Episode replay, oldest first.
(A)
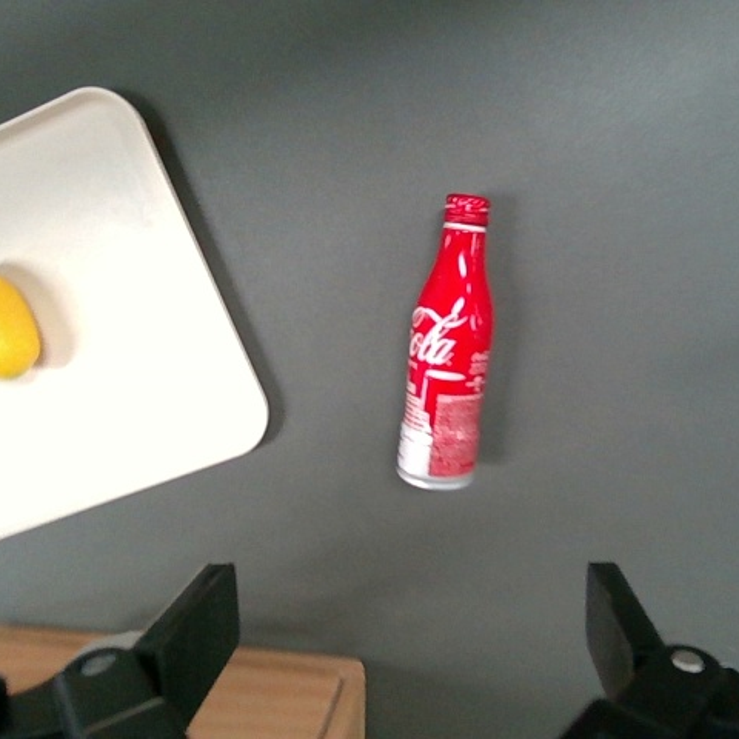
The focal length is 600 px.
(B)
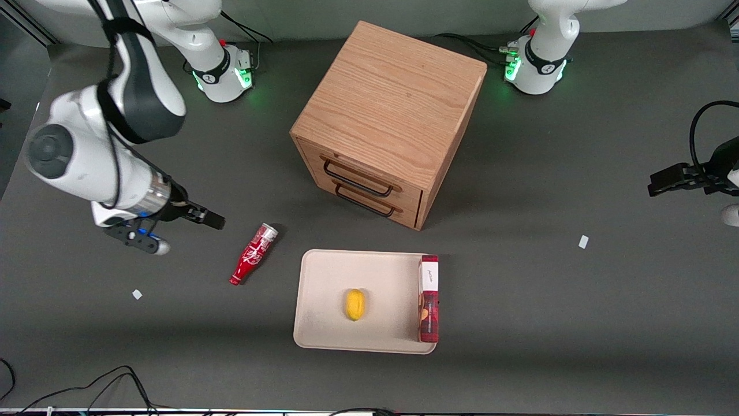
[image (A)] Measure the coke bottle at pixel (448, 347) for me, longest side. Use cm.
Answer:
18.3
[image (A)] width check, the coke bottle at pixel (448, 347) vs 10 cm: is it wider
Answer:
nope
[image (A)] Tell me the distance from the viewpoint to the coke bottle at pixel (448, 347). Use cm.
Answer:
35.5
